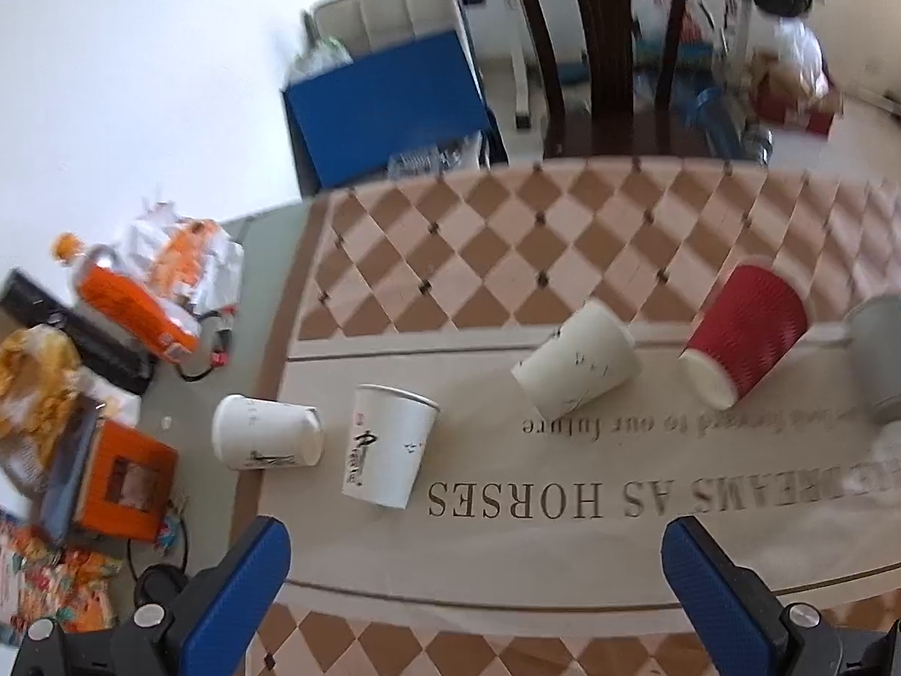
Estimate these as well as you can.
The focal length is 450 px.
Dragging both straight at the camera, does the red ribbed cup at (x=754, y=321) reach it before the orange bottle at (x=169, y=331)? Format: JSON
=> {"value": "yes"}
Rotate this picture by 180°. Which side is the red ribbed cup at (x=754, y=321) on relative to the white paper cup at (x=390, y=421), right or left? Format: JSON
=> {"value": "left"}
Would it be a mistake to describe the white paper cup at (x=390, y=421) as being to the right of the red ribbed cup at (x=754, y=321) in this photo? Format: JSON
=> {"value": "yes"}
